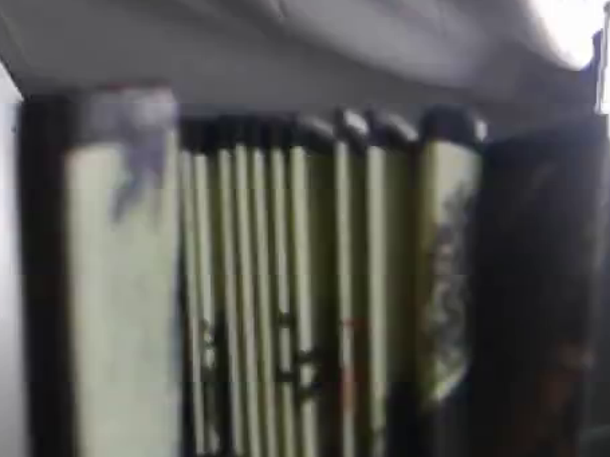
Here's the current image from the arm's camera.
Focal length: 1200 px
Give a pixel on any cream pleats, and its distance along the optical axis in m.

(287, 357), 0.15 metres

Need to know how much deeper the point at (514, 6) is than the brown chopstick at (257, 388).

This image doesn't seem to have a brown chopstick in it.

camera to the point at (436, 14) distance pls

2.48 metres

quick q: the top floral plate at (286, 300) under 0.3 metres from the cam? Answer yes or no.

I can't find the top floral plate in this picture.

